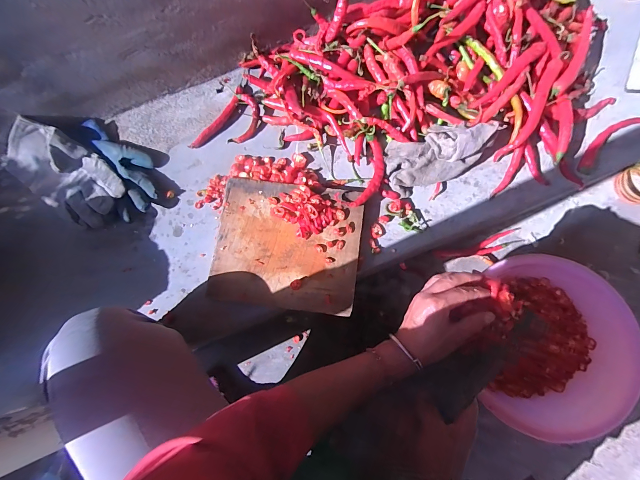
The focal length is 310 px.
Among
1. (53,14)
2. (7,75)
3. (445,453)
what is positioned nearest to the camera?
(445,453)

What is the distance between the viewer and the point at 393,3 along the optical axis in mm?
552

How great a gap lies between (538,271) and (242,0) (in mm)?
770

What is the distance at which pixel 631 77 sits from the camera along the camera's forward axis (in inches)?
22.34

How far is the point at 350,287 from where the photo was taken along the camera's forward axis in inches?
20.00

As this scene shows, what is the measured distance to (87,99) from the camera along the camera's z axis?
0.574 meters

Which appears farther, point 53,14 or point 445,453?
point 53,14

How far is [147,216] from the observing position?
569mm

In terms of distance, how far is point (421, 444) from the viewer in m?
0.367

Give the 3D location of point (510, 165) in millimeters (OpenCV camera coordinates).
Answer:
(335, -131, 552)

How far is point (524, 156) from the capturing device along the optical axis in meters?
0.554

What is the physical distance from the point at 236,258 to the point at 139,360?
196 mm

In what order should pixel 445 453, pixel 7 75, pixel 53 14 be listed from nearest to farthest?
pixel 445 453
pixel 53 14
pixel 7 75

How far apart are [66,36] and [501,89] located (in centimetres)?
69.9

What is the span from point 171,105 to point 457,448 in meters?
0.730

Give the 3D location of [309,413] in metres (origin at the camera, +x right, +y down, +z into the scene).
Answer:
(-0.011, 0.176, 0.319)

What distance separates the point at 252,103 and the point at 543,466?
0.995 metres

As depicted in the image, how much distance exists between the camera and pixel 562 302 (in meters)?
0.670

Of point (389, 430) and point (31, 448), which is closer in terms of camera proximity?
point (389, 430)

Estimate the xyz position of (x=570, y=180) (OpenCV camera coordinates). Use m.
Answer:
(0.450, -0.107, 0.565)

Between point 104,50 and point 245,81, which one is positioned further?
point 245,81

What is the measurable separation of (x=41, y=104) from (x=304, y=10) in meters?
0.495

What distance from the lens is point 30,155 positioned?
0.606 m
